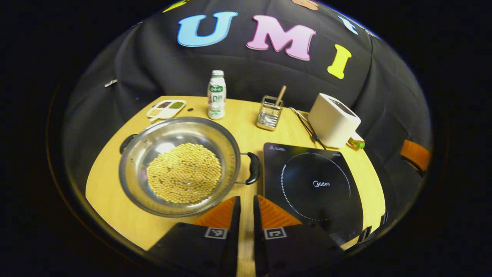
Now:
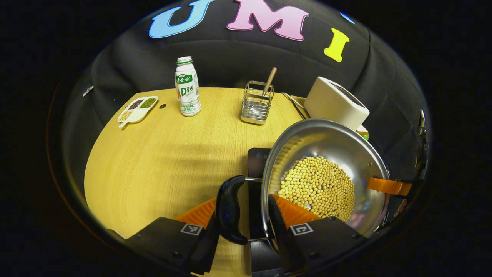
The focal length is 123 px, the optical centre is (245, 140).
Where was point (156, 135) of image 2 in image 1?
hidden
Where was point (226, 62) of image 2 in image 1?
[244, 78]
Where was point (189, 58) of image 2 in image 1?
[221, 73]
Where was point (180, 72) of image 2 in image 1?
[214, 82]
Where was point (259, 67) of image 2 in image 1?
[272, 84]
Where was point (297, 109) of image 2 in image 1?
[301, 121]
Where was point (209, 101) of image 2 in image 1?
[231, 110]
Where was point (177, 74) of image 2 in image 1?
[211, 83]
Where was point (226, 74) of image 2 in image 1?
[243, 88]
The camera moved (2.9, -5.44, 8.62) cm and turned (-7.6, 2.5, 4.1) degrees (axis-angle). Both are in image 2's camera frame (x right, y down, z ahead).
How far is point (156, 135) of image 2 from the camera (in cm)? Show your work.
Same point in image 1: hidden, so can't triangulate
Estimated depth ≈ 27.9 cm
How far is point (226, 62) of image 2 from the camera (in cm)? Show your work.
Same point in image 1: (244, 78)
Lens distortion: too large to triangulate
Estimated depth ≈ 45.6 cm
